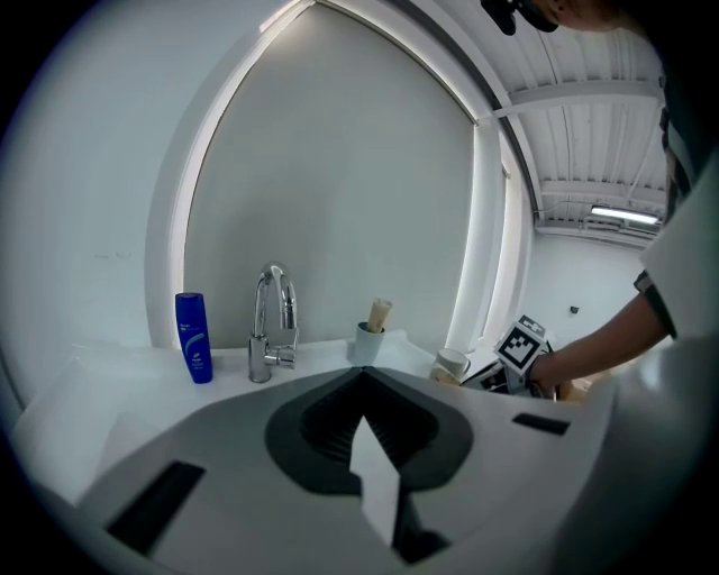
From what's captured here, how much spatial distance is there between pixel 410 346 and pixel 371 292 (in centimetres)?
26.4

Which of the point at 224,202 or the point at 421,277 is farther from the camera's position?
the point at 421,277

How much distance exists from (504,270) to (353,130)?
203.5 cm

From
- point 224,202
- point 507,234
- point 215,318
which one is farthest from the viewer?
point 507,234

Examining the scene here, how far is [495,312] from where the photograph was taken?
64.86 inches

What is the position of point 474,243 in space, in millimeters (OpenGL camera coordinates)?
(827, 321, -1067)

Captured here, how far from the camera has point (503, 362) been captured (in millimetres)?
223

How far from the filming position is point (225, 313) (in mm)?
421

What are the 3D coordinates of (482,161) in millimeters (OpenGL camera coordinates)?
(960, 995, -970)

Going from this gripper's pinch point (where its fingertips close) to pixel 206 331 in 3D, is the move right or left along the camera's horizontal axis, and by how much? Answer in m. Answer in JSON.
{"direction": "left", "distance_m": 0.286}

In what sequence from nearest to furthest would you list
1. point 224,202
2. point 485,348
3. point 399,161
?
1. point 224,202
2. point 399,161
3. point 485,348

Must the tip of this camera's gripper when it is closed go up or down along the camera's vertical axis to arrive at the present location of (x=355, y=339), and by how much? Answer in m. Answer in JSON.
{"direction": "down", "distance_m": 0.095}

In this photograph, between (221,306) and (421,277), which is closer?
(221,306)

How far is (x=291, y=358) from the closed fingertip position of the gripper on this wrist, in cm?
27.0

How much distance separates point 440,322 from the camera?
1.08 meters

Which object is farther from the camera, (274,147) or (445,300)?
(445,300)

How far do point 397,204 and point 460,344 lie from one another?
1083 millimetres

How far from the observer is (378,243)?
66.4cm

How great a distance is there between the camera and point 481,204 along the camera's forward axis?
1015 millimetres

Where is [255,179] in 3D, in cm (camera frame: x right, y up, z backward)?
(-30.0, 31.2, -39.2)

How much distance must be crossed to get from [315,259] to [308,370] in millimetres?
335

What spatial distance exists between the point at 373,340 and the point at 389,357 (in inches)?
5.57

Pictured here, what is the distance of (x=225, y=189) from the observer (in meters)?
0.35

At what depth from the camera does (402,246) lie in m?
0.74

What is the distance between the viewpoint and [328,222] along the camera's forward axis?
0.54 metres

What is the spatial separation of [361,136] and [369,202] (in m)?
0.27

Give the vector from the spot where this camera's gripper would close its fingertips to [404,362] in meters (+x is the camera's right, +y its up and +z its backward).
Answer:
(0.137, -0.189, -0.402)
